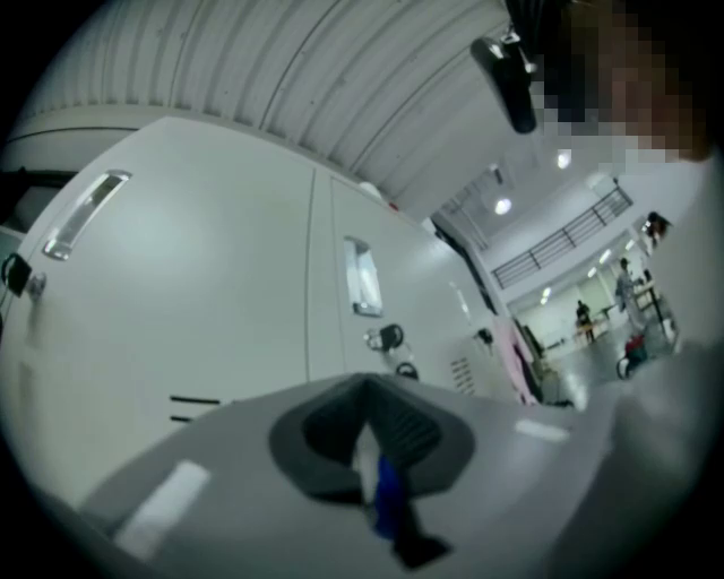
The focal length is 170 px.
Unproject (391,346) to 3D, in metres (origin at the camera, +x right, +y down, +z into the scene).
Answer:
(0.024, 0.048, 0.138)

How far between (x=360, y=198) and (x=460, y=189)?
126.3 cm

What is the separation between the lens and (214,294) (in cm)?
9.4

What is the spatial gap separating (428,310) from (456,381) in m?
0.12

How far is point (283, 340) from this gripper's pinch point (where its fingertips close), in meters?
0.07

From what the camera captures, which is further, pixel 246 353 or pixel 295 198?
pixel 295 198

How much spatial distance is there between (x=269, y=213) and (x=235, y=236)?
1.88 inches

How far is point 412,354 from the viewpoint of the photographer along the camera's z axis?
0.18 metres

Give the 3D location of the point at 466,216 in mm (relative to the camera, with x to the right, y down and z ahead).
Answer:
(2816, -1989, 4020)

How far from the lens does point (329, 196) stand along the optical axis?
234mm

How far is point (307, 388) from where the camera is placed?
81 mm

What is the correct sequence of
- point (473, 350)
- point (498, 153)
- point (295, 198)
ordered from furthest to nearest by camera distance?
point (498, 153)
point (473, 350)
point (295, 198)

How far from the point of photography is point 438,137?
98.2 centimetres

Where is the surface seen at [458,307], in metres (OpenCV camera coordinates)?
(0.208, 0.038, 0.341)

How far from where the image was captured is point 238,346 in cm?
9.1

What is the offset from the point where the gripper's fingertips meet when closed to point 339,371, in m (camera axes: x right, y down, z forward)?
(-0.026, 0.011, 0.016)

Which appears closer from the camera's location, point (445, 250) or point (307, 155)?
point (445, 250)

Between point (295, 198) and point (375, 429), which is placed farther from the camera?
point (295, 198)

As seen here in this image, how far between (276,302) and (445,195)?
147.7 centimetres

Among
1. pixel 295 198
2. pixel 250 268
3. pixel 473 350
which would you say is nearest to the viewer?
pixel 250 268

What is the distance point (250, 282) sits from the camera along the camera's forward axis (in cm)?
11.4

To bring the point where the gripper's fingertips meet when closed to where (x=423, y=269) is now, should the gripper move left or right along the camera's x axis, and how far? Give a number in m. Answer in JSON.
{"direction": "right", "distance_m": 0.106}

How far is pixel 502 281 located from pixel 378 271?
20.122 ft

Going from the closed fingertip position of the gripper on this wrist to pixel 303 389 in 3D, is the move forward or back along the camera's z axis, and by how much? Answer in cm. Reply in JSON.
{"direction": "back", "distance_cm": 3.0}

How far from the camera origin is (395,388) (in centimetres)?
8.5

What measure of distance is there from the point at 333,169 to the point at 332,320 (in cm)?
130.9

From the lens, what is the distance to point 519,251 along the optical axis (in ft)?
13.31
